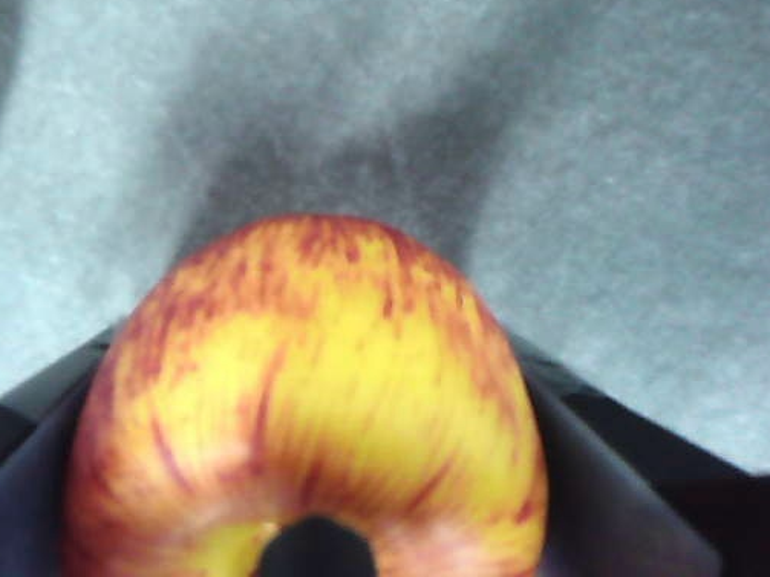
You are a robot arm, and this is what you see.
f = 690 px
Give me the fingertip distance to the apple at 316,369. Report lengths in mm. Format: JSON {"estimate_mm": 56}
